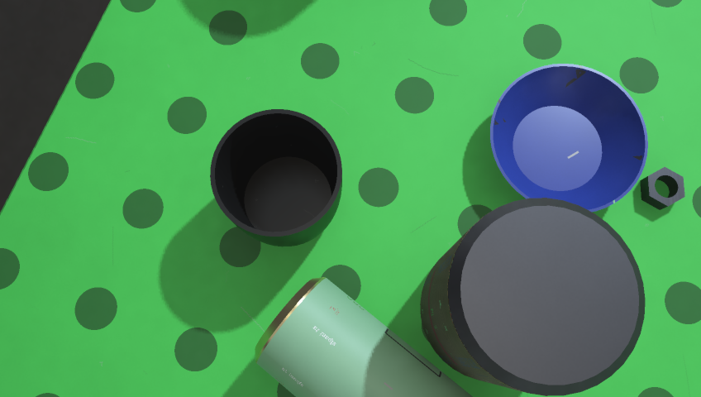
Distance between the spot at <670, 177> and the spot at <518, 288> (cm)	16.6
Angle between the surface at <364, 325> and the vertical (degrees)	42
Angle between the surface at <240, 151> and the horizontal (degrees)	87
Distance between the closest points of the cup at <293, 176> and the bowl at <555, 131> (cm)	8.2
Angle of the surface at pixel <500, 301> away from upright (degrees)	90
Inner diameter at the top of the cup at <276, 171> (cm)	5.7
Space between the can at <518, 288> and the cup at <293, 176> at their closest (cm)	5.6
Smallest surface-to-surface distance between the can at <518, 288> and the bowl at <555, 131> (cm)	2.0
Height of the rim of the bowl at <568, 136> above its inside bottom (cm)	2.0
